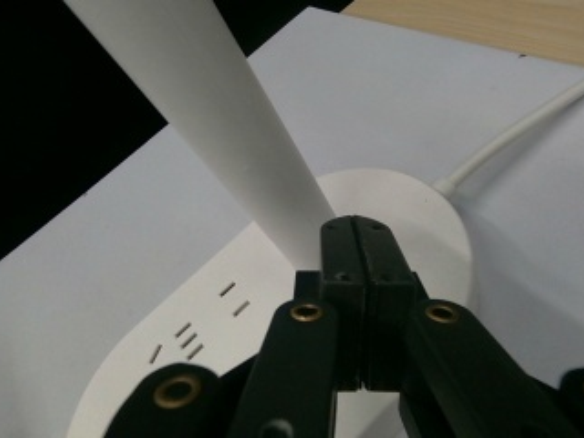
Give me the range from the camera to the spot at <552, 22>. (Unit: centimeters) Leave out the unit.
25.0
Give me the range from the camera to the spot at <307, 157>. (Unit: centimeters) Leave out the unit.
24.6
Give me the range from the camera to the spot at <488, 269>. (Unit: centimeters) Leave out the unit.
15.9
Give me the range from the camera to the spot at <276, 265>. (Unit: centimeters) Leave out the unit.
16.7
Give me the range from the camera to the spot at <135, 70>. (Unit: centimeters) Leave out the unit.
7.7
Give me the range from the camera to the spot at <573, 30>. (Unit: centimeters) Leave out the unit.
23.8
